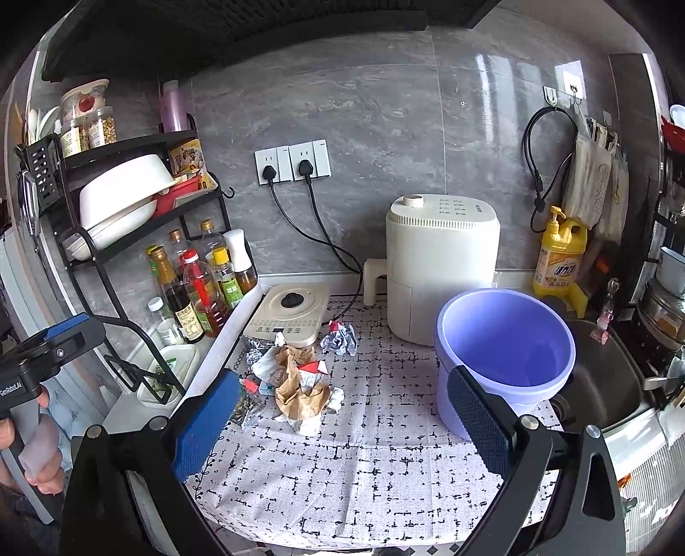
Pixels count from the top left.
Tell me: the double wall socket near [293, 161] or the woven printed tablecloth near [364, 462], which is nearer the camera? woven printed tablecloth
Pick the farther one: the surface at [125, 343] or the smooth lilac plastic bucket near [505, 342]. surface at [125, 343]
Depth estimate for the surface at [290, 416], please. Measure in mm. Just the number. 374
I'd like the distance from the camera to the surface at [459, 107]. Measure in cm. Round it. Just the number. 42
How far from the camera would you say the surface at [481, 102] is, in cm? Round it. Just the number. 40
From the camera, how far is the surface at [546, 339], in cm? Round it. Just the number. 29
